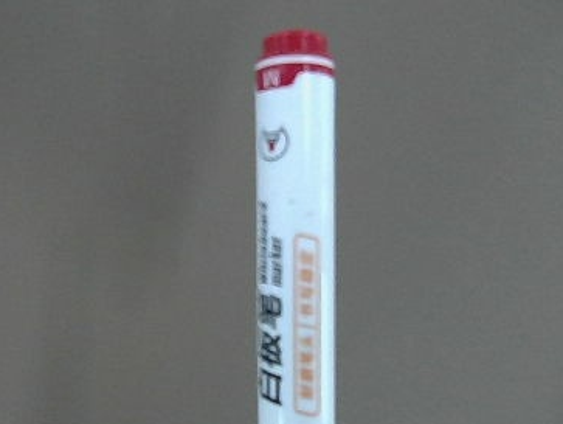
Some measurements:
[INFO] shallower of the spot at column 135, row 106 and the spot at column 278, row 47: the spot at column 278, row 47
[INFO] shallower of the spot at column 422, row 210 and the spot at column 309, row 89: the spot at column 309, row 89
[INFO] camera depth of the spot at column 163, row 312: 276 mm
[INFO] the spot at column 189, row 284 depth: 277 mm
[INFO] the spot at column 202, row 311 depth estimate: 277 mm
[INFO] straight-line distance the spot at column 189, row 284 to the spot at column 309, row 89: 162 mm
